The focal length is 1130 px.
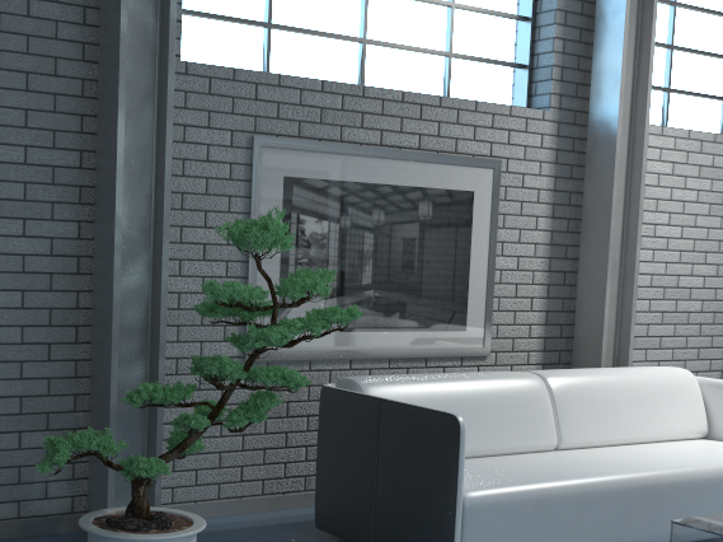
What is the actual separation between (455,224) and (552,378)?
0.98 meters

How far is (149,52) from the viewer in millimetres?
4512

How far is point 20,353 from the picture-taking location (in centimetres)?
444

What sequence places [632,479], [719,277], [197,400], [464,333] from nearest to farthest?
[632,479] < [197,400] < [464,333] < [719,277]

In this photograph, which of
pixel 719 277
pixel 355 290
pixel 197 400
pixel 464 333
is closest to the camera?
pixel 197 400

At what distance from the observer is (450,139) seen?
18.9 feet

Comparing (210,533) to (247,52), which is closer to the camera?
(210,533)

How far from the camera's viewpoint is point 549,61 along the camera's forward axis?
6.17m

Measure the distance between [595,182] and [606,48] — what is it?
2.25 ft

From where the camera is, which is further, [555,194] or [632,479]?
[555,194]

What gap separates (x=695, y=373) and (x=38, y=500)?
4167mm

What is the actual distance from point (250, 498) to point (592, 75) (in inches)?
113

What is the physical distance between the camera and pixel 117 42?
4.36 meters

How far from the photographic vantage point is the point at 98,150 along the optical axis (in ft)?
14.7

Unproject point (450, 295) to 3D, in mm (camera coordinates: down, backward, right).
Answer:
(129, -5774, 446)

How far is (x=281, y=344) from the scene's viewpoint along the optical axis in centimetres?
371

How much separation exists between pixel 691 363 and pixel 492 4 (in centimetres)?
248

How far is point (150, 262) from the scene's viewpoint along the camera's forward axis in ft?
14.9

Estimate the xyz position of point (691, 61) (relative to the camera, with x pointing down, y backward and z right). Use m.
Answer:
(-1.25, -7.11, 1.97)

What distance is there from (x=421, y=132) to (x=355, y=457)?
1.85 meters

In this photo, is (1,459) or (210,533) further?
(210,533)

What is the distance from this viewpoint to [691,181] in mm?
6866

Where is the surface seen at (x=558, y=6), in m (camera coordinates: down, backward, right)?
(-1.37, -6.15, 1.02)
